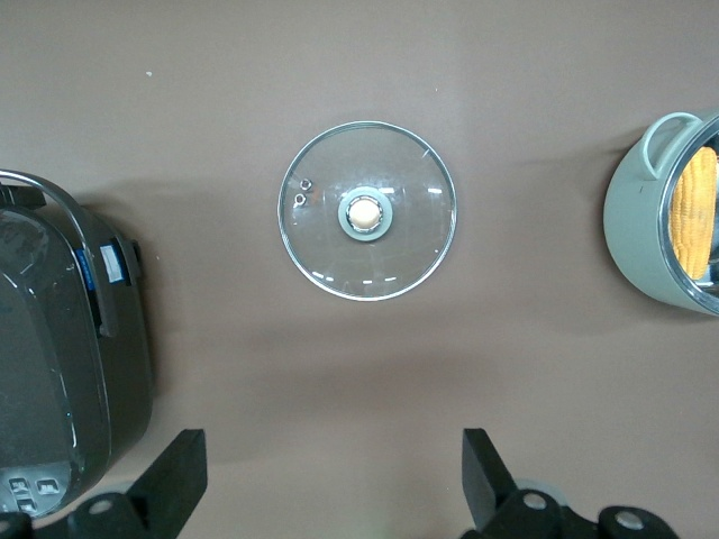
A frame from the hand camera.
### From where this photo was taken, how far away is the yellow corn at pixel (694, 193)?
approximately 49.9 cm

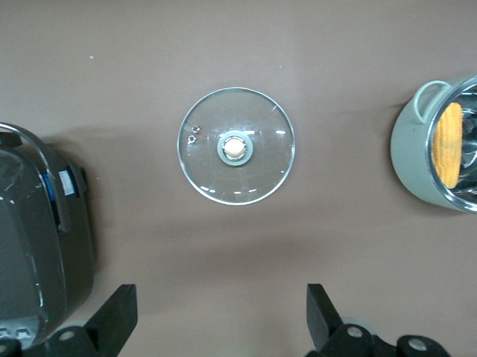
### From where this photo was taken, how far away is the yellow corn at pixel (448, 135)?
approximately 51.4 cm

